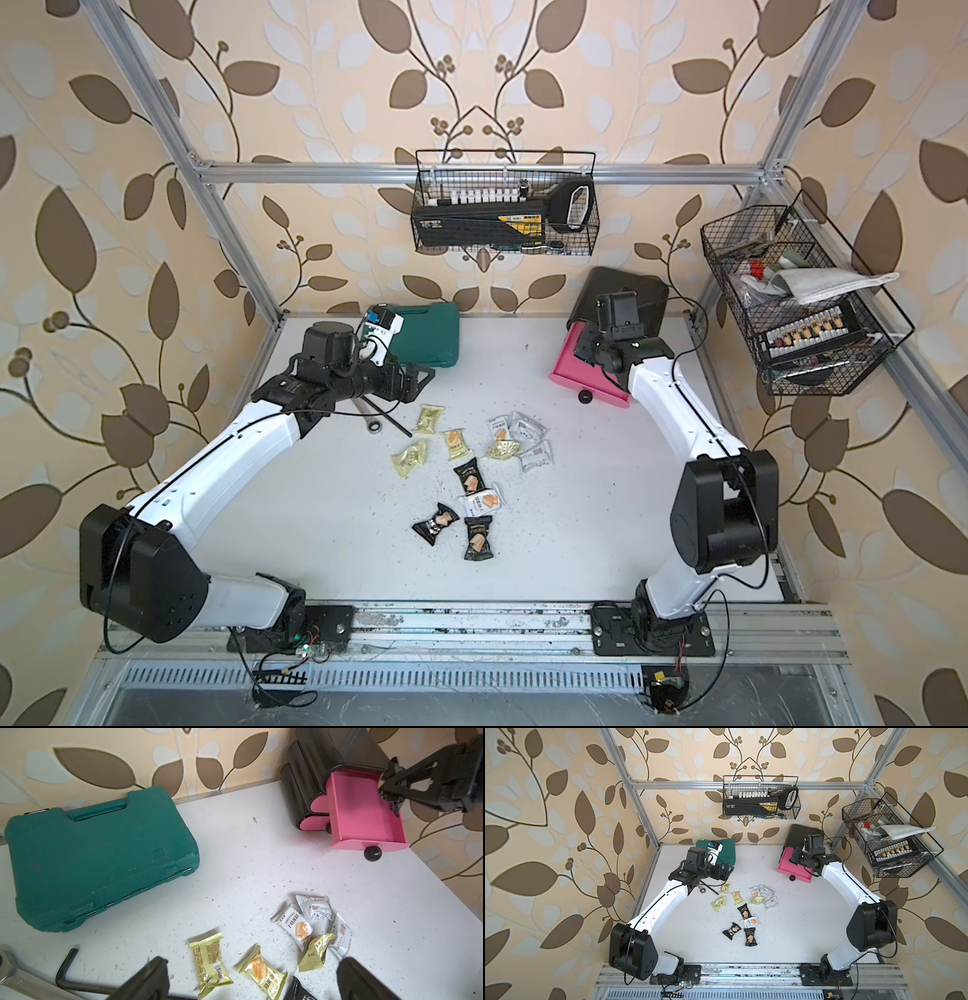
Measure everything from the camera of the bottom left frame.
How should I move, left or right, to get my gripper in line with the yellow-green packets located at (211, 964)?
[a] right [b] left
b
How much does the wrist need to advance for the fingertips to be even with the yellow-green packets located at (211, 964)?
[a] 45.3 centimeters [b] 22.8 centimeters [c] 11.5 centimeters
c
